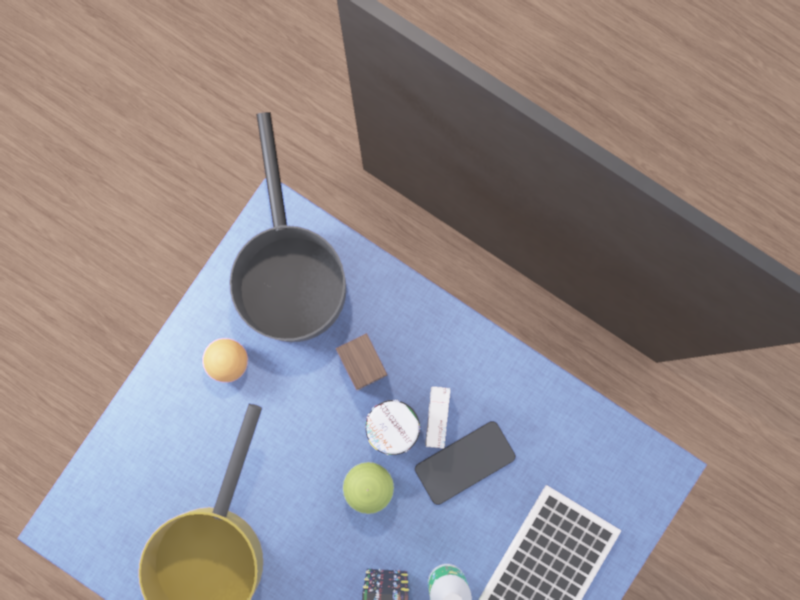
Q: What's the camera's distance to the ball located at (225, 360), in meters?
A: ~1.66 m.
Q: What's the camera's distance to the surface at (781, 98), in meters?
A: ~2.69 m.
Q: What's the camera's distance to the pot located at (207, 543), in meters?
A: ~1.69 m.
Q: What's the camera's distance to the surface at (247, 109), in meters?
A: ~2.69 m.
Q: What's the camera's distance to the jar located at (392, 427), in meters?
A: ~1.61 m.
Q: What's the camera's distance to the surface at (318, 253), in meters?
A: ~1.73 m.
